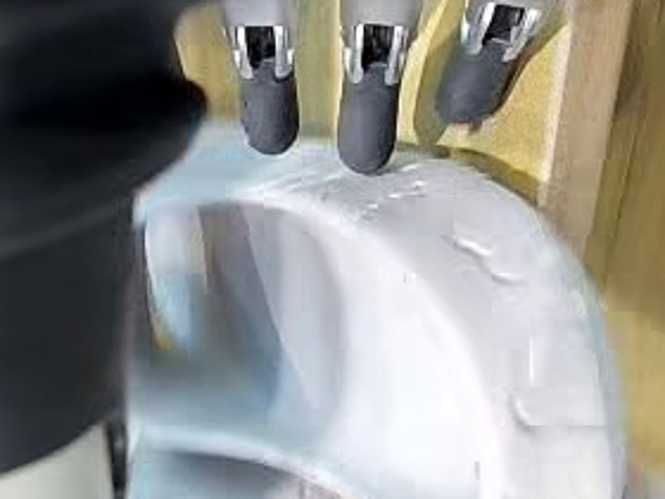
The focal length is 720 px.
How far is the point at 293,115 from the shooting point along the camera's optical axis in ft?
0.520

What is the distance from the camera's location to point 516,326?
153mm

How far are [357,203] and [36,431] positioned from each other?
0.114 meters

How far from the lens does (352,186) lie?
16.8cm

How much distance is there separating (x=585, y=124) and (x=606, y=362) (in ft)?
0.165

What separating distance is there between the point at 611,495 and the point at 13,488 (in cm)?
13.9

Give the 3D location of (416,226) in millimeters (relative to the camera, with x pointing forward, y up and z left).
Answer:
(161, 5, -19)

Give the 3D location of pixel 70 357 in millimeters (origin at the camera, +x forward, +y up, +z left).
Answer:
(58, -9, 21)

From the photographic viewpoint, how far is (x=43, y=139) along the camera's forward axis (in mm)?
48

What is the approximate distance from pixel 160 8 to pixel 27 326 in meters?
0.026

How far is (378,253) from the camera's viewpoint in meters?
0.163

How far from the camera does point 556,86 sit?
13.7 cm

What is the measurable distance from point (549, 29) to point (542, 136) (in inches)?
0.95

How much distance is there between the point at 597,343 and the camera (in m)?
0.154

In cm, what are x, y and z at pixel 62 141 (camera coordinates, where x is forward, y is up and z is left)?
(4.9, 0.8, 1.9)

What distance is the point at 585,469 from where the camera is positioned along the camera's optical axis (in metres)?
0.155

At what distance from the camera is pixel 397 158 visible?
0.169 meters
